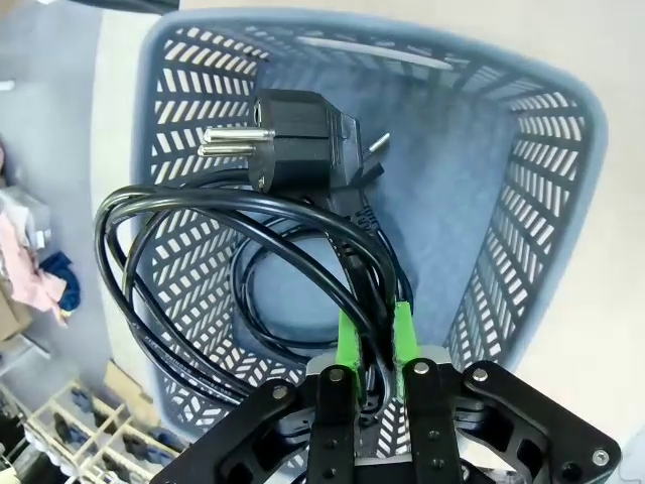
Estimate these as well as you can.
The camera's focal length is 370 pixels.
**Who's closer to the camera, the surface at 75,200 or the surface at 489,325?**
The surface at 489,325 is closer.

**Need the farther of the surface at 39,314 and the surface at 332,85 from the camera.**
The surface at 39,314 is further away.

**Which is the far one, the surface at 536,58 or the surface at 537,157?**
Probably the surface at 536,58.

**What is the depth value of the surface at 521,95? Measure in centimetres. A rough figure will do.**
Its depth is about 16 cm.

